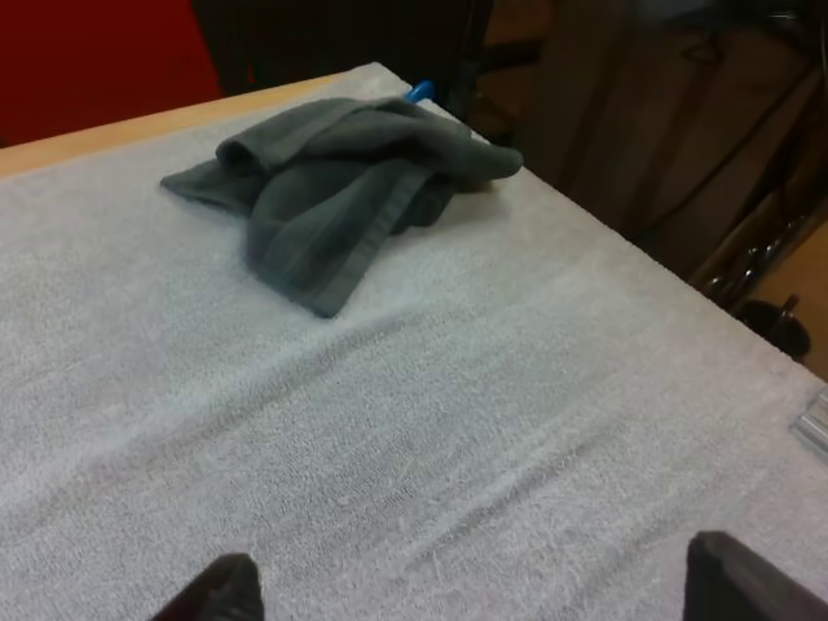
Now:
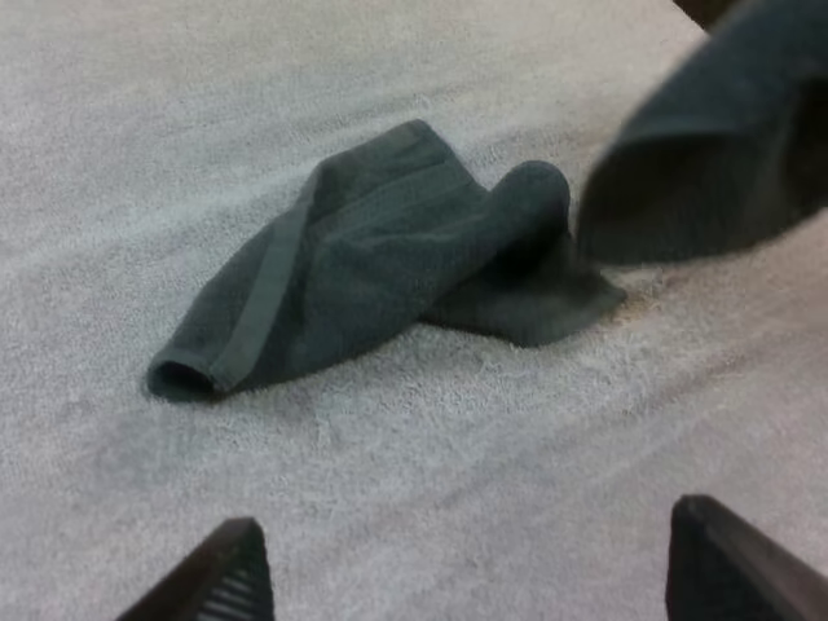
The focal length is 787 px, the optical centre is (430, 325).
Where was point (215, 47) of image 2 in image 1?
[68, 273]
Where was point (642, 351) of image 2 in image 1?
[567, 529]
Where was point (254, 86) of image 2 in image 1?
[116, 309]
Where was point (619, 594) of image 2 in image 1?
out of view
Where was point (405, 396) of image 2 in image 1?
out of view
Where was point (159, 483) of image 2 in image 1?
out of view
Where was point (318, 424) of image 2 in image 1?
out of view
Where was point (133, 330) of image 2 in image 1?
out of view
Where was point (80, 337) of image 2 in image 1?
out of view
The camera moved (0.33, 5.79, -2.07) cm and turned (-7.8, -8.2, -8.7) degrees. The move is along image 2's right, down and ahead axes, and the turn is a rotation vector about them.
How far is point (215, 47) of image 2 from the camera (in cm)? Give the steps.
Match in image 1: (68, 273)
Lens distortion: small
Without the rotation = (68, 273) rotated by (7.8, 8.2, 8.7) degrees = (210, 125)
Shift in y = 125 − 47 = 78 px
Pixels from centre = 125 − 325 = -200 px
Depth = (focal length × move down − pixels from centre × move ahead) ÷ shift = (787 × 5.79 − (-200) × (-2.07)) ÷ 78 = (4556.73 − 414) ÷ 78 = 4142.73 ÷ 78 = 53.1 cm
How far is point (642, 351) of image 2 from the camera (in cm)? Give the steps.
Match in image 1: (567, 529)
Lens distortion: small
Without the rotation = (567, 529) rotated by (7.8, 8.2, 8.7) degrees = (656, 450)
Shift in y = 450 − 351 = 99 px
Pixels from centre = 450 − 325 = 125 px
Depth = (focal length × move down − pixels from centre × move ahead) ÷ shift = (787 × 5.79 − 125 × (-2.07)) ÷ 99 = (4556.73 − (-258.75)) ÷ 99 = 4815.48 ÷ 99 = 48.6 cm
